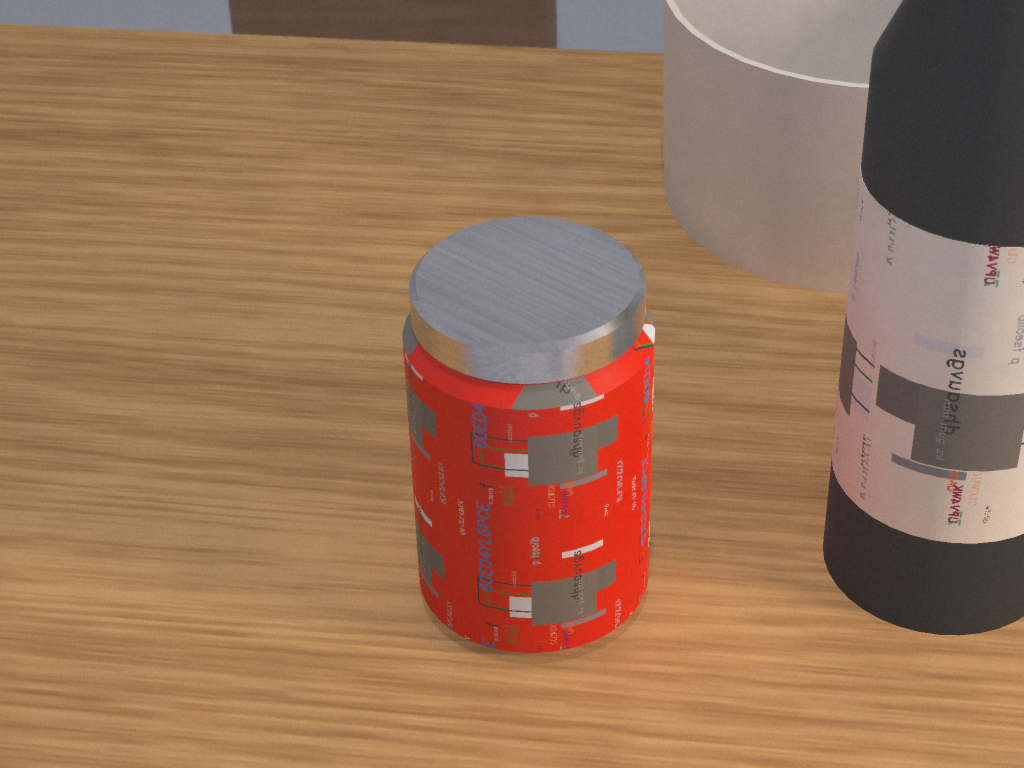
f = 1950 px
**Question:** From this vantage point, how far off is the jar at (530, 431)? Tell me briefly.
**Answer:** Approximately 56.4 centimeters.

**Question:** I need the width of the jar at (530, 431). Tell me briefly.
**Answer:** I'd put it at 7.4 centimeters.

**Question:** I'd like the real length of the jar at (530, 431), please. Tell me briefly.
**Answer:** Best guess, 13.8 centimeters.

